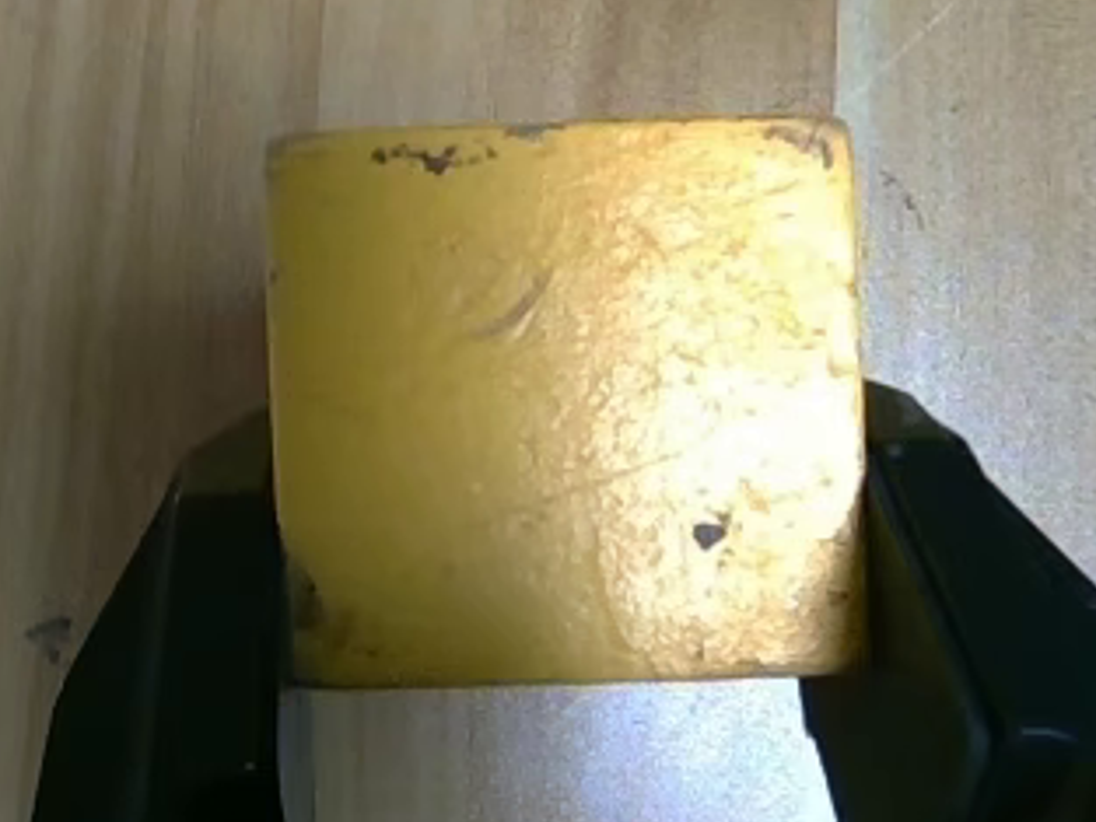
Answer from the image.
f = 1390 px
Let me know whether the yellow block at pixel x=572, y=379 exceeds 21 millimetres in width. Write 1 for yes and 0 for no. 1
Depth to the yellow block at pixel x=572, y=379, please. Estimated at 9.9 centimetres.
